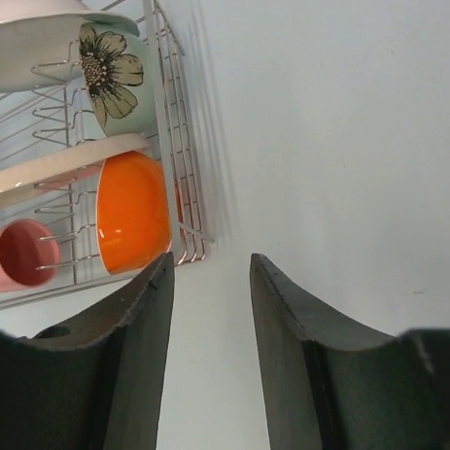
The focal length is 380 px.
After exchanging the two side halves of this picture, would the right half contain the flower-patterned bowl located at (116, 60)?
Yes.
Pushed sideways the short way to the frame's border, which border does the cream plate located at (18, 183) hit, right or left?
Left.
